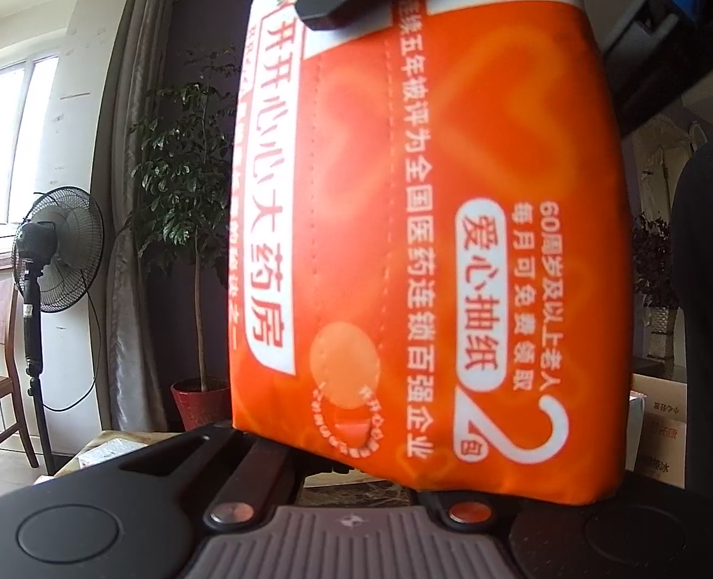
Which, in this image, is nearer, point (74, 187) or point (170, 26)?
point (74, 187)

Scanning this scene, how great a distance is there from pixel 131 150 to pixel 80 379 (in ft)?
3.007

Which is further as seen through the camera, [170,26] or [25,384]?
[170,26]

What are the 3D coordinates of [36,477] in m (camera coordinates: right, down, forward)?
(-1.358, 0.783, 1.160)

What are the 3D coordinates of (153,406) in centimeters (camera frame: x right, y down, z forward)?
(-79.9, 45.5, 139.4)

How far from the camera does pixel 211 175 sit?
4.146 ft

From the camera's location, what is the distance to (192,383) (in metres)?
1.507

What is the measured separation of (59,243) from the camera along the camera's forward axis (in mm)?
1105

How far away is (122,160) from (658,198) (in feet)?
11.078

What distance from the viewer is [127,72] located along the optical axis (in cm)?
132.6

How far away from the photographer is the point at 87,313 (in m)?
1.237

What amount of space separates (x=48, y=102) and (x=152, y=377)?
4.124 feet

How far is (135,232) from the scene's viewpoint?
134.4 cm

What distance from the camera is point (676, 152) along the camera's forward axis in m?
2.338

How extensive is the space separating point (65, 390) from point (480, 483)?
1644 mm

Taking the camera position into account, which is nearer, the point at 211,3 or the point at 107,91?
the point at 107,91

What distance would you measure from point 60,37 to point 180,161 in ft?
5.321

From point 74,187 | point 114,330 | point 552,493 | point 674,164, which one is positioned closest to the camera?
point 552,493

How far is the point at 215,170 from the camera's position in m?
1.334

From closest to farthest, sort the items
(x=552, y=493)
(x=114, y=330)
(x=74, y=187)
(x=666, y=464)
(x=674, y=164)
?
(x=552, y=493), (x=666, y=464), (x=74, y=187), (x=114, y=330), (x=674, y=164)

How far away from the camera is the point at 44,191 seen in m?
1.179

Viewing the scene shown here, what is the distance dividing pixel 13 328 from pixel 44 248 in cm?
54.8

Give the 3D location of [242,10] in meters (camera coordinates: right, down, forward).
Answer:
(-0.600, -1.502, 1.718)
